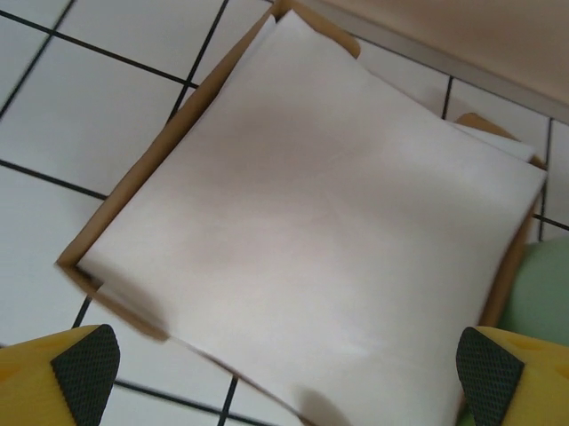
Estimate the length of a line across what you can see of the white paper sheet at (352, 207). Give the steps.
Actual size ≈ 19.6 cm
Edges: (246, 374), (417, 105)
Size in the image = √((417 − 246)² + (374 − 105)²) = 319 px
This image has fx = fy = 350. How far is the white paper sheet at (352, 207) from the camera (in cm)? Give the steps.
Depth = focal length × actual size / size in the image = 350 × 19.6 / 319 = 21.5 cm
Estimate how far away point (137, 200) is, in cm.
18.8
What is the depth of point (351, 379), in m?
0.186
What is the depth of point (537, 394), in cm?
6.6
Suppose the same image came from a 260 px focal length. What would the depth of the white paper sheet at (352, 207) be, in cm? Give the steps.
Depth = focal length × actual size / size in the image = 260 × 19.6 / 319 = 16.0 cm
